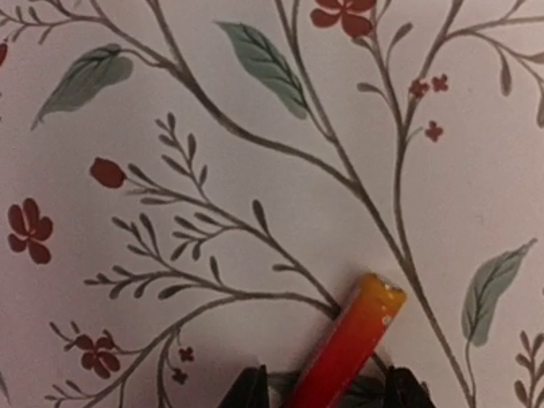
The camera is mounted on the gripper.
Input: Say the depth of pixel (494, 389). I need it in millimetres.
Output: 95 millimetres, roughly.
Input: Say the depth of pixel (330, 337). I need it in millimetres.
Output: 96 millimetres, roughly.
Input: Say the depth of pixel (156, 357). I need it in millimetres.
Output: 107 millimetres, roughly.
Input: Say the depth of pixel (488, 291). I need it in millimetres.
Output: 93 millimetres, roughly.
Input: Say the depth of pixel (354, 66). I need it in millimetres.
Output: 93 millimetres, roughly.
Input: Say the depth of pixel (84, 119). I need it in millimetres.
Output: 105 millimetres, roughly.
Input: Next, the distance between pixel (354, 66) and pixel (488, 291). I need it in millimetres.
Output: About 58 millimetres.
Input: Camera-to-pixel (234, 226) range (millimetres)?
Output: I'd say 101 millimetres.
